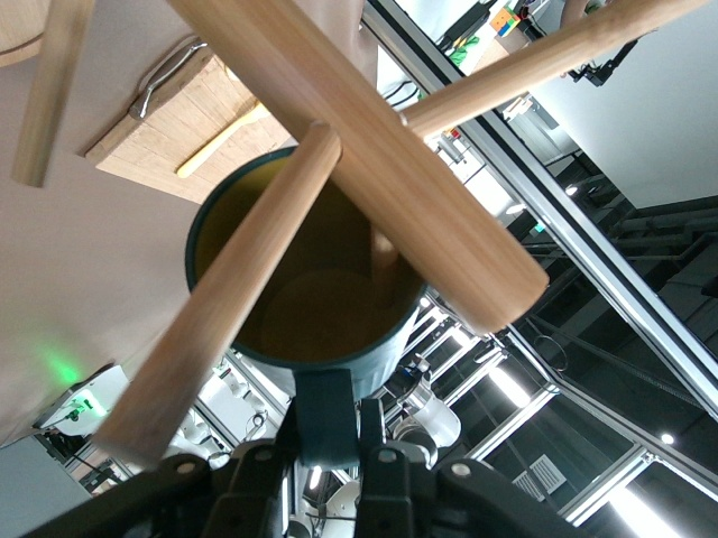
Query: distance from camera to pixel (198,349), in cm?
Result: That's 7.6 centimeters.
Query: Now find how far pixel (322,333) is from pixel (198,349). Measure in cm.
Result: I'd say 11.0 centimeters.
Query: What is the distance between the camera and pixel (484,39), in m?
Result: Approximately 1.335 meters.
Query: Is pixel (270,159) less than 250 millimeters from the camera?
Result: Yes
